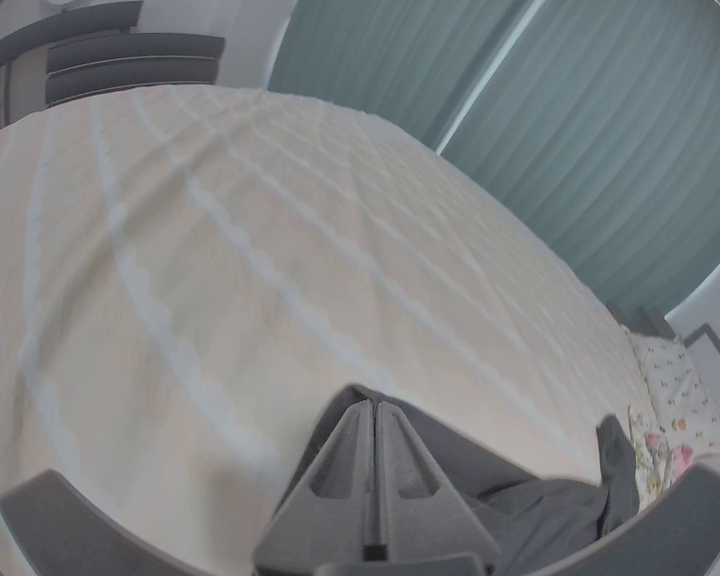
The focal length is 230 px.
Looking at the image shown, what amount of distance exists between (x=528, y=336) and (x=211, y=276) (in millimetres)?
334

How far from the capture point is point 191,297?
0.392ft

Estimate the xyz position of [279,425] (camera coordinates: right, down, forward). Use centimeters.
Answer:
(-3.9, 6.6, 10.0)

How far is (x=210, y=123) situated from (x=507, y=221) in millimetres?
800

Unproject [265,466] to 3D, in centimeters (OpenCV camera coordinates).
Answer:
(-4.3, 8.0, 8.5)

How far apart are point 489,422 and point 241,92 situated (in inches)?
28.40

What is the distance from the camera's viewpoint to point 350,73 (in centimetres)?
118.8

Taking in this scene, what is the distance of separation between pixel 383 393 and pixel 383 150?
53.1 cm

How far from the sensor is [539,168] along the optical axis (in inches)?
36.81

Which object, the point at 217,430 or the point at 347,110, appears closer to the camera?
the point at 217,430

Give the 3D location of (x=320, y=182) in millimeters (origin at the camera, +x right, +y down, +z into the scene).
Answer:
(-49, -127, 265)

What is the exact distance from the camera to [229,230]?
162 mm

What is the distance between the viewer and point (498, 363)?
193mm

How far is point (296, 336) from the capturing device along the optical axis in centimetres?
13.4

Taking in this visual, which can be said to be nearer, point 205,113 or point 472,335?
point 472,335

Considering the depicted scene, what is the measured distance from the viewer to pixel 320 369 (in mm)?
127

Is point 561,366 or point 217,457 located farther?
point 561,366

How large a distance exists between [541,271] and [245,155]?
644 mm

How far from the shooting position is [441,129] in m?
1.101

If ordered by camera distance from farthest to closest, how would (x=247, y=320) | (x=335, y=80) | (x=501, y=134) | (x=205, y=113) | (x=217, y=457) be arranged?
(x=335, y=80) → (x=501, y=134) → (x=205, y=113) → (x=247, y=320) → (x=217, y=457)

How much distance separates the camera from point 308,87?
137.7cm

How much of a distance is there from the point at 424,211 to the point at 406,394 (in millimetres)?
287

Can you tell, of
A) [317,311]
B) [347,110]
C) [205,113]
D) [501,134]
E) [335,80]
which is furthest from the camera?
[335,80]
